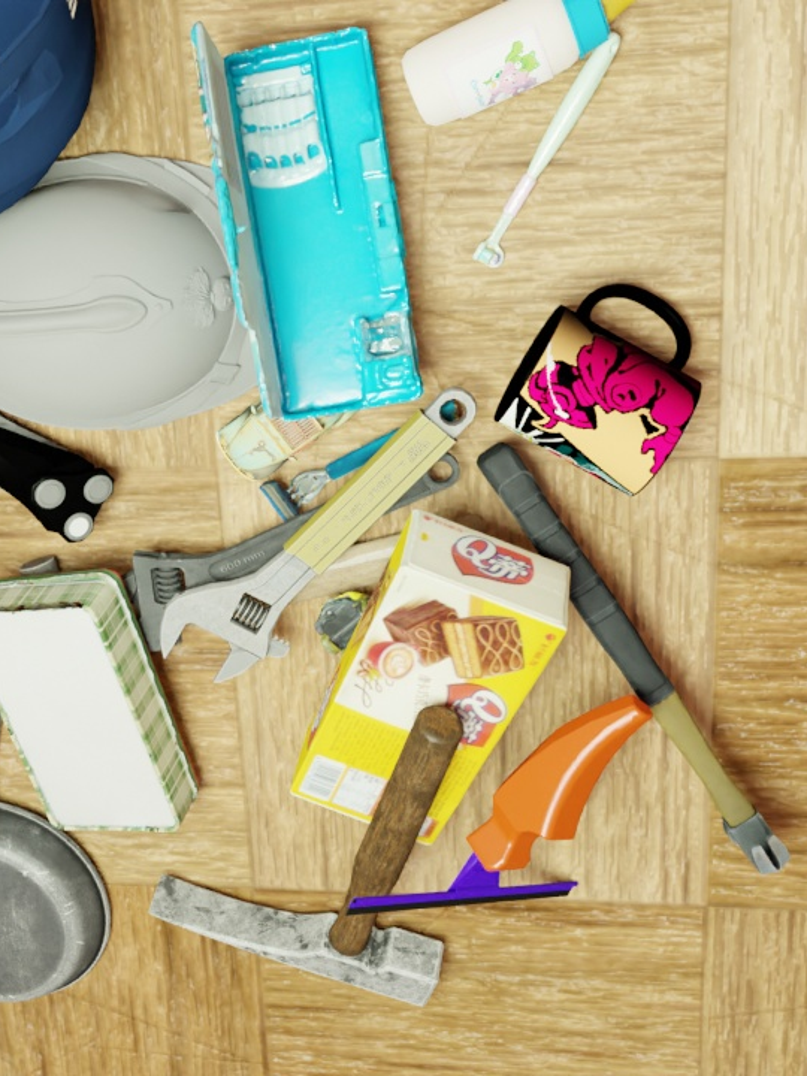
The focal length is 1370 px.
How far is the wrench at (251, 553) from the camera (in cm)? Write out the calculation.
Edges: (140, 624), (449, 453)
Actual size parallel to the image plane ≈ 24.0 cm
Apparent size = √((449 − 140)² + (624 − 453)²) = 353 px
Distance from the camera = focal length × actual size ÷ apparent size = 1370 × 24.0 ÷ 353 = 93.1 cm
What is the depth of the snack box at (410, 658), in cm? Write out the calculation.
Edges: (501, 539), (361, 820)
Actual size parallel to the image plane ≈ 20.6 cm
Apparent size = √((501 − 361)² + (820 − 539)²) = 314 px
Distance from the camera = focal length × actual size ÷ apparent size = 1370 × 20.6 ÷ 314 = 89.9 cm
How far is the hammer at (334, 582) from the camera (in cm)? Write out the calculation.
Edges: (20, 573), (394, 549)
Actual size parallel to the image plane ≈ 26.5 cm
Apparent size = √((394 − 20)² + (573 − 549)²) = 375 px
Distance from the camera = focal length × actual size ÷ apparent size = 1370 × 26.5 ÷ 375 = 96.8 cm
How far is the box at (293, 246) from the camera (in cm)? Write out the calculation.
Edges: (280, 42), (343, 413)
Actual size parallel to the image plane ≈ 22.1 cm
Apparent size = √((343 − 280)² + (413 − 42)²) = 376 px
Distance from the camera = focal length × actual size ÷ apparent size = 1370 × 22.1 ÷ 376 = 80.5 cm
